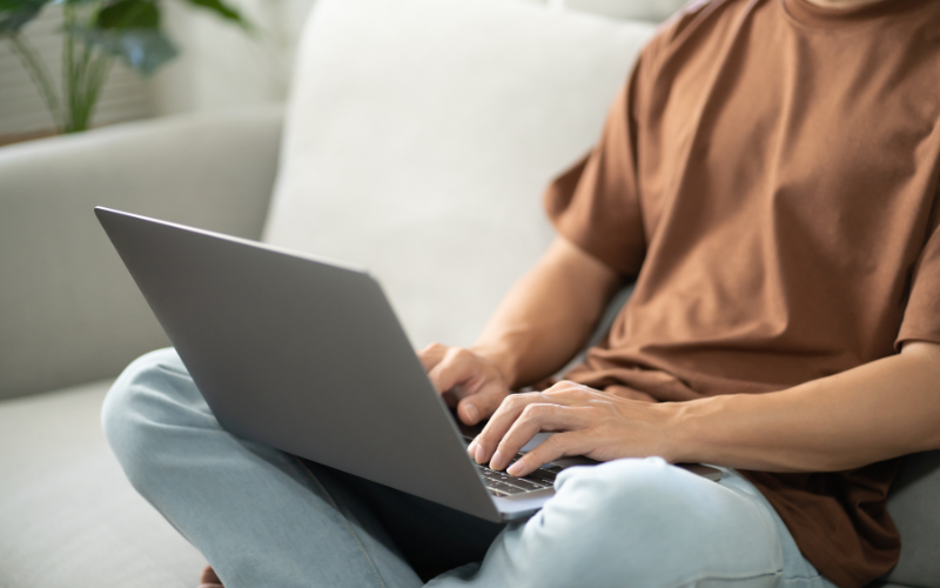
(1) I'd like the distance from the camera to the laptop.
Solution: That's 78.3 cm.
